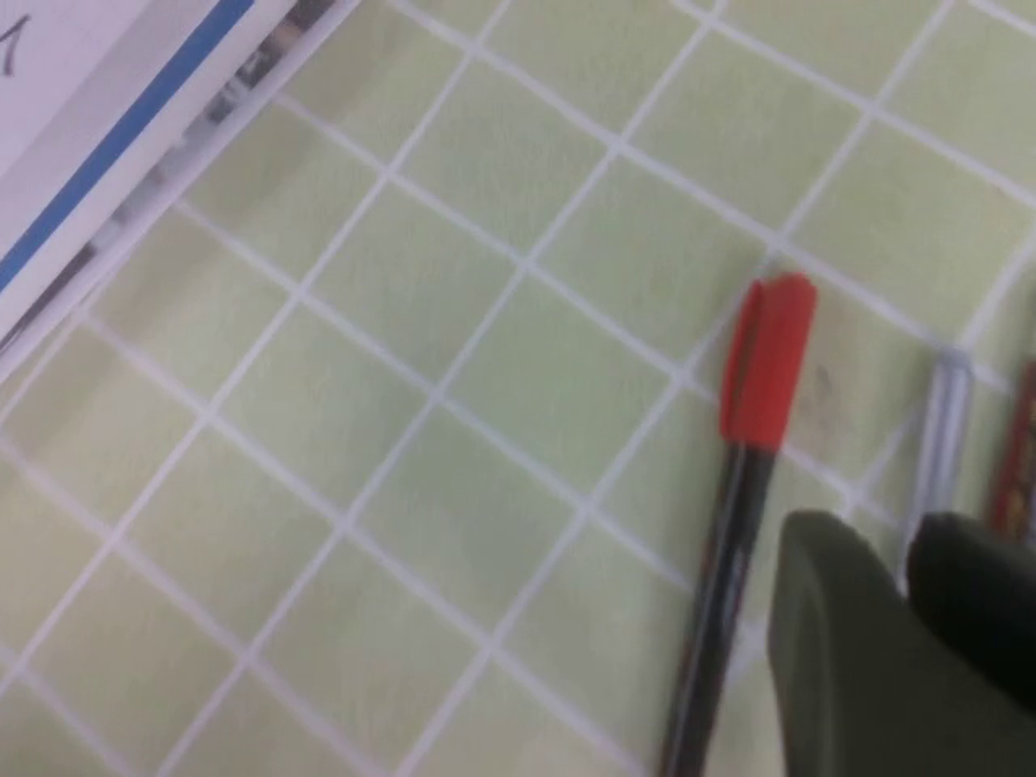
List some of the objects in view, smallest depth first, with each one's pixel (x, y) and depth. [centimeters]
- red pen: [764, 361]; 23.0 cm
- white paper booklet: [93, 93]; 24.8 cm

